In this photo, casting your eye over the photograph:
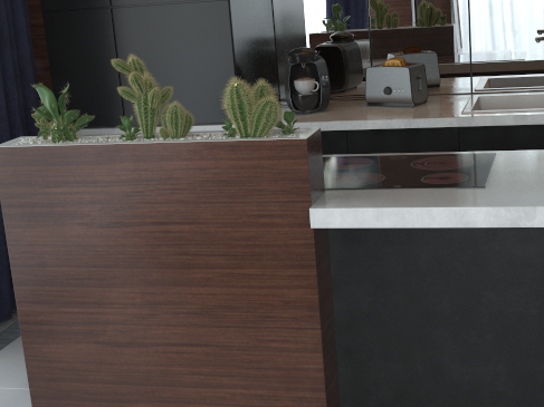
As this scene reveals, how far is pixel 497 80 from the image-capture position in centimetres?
482

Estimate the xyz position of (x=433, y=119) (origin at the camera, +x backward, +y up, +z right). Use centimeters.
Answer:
(-425, 36, 70)

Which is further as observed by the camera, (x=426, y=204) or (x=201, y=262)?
(x=201, y=262)

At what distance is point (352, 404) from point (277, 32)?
240 centimetres

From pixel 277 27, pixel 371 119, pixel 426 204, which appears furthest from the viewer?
pixel 277 27

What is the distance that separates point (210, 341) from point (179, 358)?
13 cm

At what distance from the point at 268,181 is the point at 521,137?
5.49 feet

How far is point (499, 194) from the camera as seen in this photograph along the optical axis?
2866 millimetres

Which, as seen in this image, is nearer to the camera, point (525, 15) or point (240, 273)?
point (240, 273)

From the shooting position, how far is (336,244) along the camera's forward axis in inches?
123

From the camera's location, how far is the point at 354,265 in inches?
123

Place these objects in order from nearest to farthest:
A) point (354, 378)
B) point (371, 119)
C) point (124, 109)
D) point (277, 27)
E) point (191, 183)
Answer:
point (191, 183)
point (354, 378)
point (371, 119)
point (124, 109)
point (277, 27)

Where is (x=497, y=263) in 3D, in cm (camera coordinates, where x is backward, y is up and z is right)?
(-298, -18, 69)

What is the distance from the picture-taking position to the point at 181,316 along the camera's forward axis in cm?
313

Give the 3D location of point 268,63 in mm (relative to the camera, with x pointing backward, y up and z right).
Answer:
(-4973, 709, -16)

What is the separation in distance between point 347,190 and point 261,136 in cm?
33

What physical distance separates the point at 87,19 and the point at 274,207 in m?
2.06

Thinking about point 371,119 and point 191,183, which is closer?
point 191,183

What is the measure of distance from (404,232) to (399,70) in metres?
1.69

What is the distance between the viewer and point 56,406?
11.0 feet

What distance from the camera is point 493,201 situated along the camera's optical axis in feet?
9.18

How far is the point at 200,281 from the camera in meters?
3.08

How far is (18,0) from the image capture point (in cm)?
456
